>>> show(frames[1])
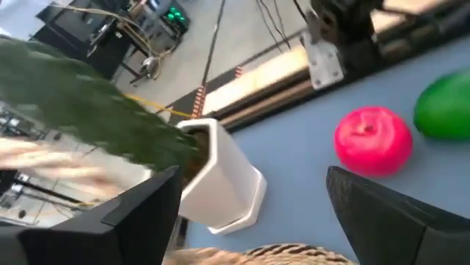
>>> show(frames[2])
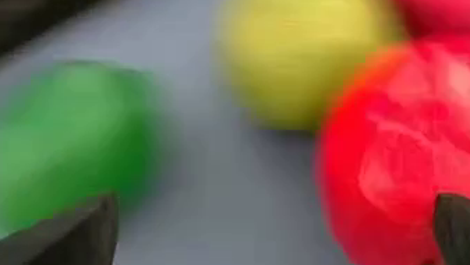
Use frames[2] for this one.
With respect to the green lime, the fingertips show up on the right side of the frame.
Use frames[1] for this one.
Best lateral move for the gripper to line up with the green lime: right.
